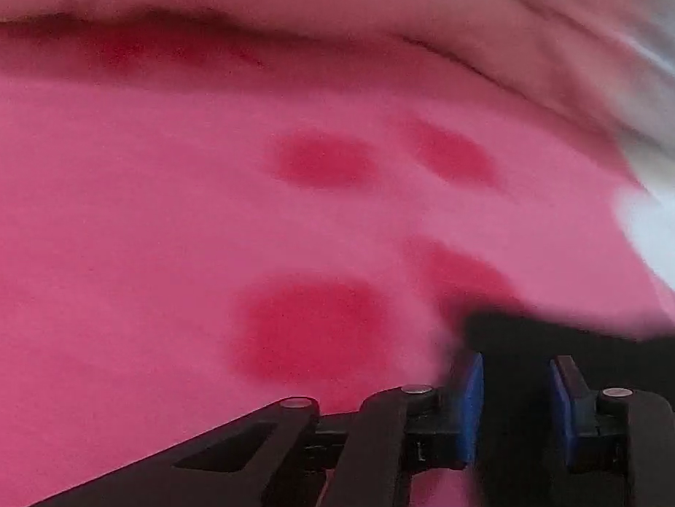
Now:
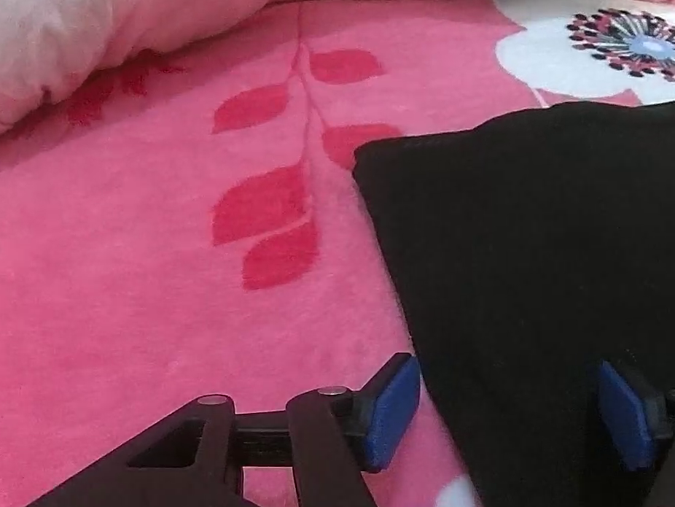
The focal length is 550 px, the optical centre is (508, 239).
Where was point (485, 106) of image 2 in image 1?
[606, 281]
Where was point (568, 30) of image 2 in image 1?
out of view
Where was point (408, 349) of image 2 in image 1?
out of view
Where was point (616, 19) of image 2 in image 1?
out of view
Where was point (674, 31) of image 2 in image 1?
out of view
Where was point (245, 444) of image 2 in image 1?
on the gripper
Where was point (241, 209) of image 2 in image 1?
[286, 318]
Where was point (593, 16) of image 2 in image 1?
out of view
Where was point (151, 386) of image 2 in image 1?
out of view
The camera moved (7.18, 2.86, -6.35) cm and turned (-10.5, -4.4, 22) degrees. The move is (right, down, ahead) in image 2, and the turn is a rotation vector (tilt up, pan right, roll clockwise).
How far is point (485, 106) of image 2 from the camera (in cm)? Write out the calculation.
Match in image 1: (606, 281)
Lens distortion: small
With the camera's turn undone = (606, 281) rotated by (10.5, 4.4, -22) degrees = (640, 133)
Disparity in x = 640 - 485 = 155 px
Pixels from centre = 640 - 508 = 132 px
Depth = (focal length * move right - pixels from centre * move ahead) / disparity = (550 * 7.18 - 132 * (-6.35)) / 155 = (3949 - (-838.2)) / 155 = 4787.2 / 155 = 30.9 cm
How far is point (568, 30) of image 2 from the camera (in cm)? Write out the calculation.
Match in image 1: out of view, so can't triangulate
Depth by eye ~ 39.5 cm
